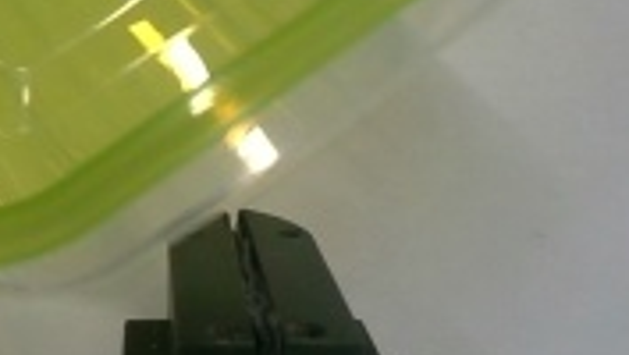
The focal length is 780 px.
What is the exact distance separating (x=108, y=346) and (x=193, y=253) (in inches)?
1.91

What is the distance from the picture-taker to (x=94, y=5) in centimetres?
17.1

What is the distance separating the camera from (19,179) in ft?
0.500

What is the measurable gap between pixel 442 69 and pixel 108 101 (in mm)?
72

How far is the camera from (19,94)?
0.526 feet

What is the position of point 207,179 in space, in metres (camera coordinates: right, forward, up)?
(-0.021, 0.153, 0.000)

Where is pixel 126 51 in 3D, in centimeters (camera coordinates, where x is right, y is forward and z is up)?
(-4.1, 16.7, 2.8)

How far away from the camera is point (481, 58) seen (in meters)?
0.177

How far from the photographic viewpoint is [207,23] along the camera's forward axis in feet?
0.559

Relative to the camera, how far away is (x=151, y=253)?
0.143 meters

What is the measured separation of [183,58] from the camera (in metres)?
0.167

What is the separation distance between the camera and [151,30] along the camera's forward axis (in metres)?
0.169

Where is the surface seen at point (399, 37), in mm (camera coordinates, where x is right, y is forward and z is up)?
(17, 174, 30)

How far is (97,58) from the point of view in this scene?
16.6 cm
